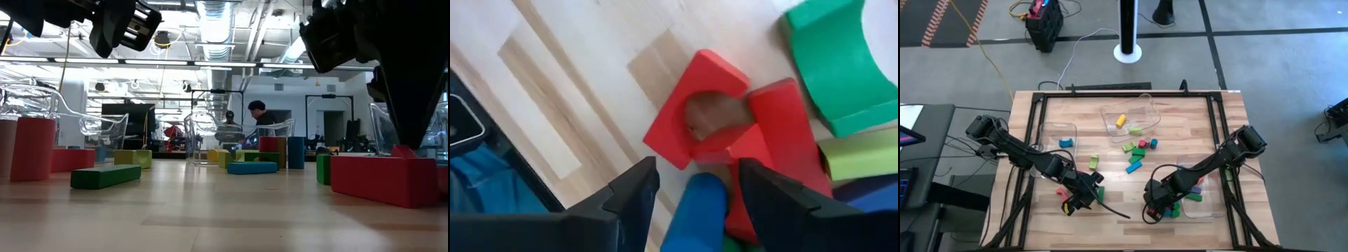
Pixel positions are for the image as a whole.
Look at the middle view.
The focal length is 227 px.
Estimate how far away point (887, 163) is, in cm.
10.0
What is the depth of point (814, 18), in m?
0.09
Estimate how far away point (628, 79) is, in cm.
15.0
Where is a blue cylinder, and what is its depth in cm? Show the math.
Pixel: (693, 214)
Opposite edges: (675, 211), (724, 216)
Size in pixels = sqrt((724 - 675)^2 + (216 - 211)^2) = 49 px
Actual size: about 2.8 cm
Distance = focal length * actual size / size in pixels = 227 * 2.8 / 49 = 13.0 cm
